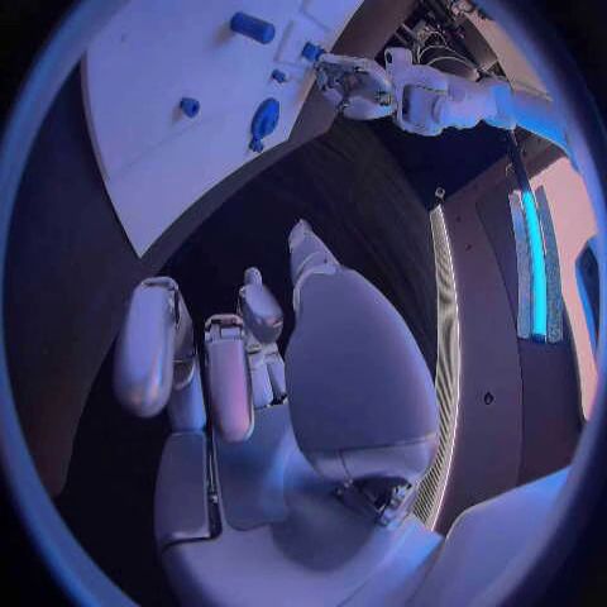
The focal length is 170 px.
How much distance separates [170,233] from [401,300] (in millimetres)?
1401

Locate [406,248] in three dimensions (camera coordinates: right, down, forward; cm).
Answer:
(101.4, -40.8, 141.1)

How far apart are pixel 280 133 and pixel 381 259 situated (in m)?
1.020

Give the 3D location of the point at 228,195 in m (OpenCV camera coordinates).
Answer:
(-0.156, -0.186, 0.325)

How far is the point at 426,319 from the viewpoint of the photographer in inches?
57.26

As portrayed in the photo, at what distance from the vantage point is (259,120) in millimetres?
205

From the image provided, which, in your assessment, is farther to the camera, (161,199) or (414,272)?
(414,272)

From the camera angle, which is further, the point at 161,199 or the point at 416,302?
the point at 416,302

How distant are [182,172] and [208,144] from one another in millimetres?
43

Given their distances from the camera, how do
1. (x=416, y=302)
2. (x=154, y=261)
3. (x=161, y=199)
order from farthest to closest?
1. (x=416, y=302)
2. (x=154, y=261)
3. (x=161, y=199)

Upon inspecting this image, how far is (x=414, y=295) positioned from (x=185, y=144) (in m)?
1.682

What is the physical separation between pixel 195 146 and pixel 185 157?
1.6 centimetres

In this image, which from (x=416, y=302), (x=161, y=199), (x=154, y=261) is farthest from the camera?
(x=416, y=302)

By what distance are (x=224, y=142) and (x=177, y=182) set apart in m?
0.083

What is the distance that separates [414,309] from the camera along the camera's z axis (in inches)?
51.38

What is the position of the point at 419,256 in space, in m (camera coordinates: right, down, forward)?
(1.309, -0.404, 1.584)

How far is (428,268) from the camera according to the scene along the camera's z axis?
169.4 centimetres

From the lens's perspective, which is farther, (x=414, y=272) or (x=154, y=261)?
(x=414, y=272)

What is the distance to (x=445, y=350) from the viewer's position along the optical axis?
1.458 meters

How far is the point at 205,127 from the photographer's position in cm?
13.9

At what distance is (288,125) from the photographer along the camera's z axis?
12.63 inches

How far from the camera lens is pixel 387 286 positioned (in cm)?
111.0

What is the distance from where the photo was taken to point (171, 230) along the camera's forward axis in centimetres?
21.8
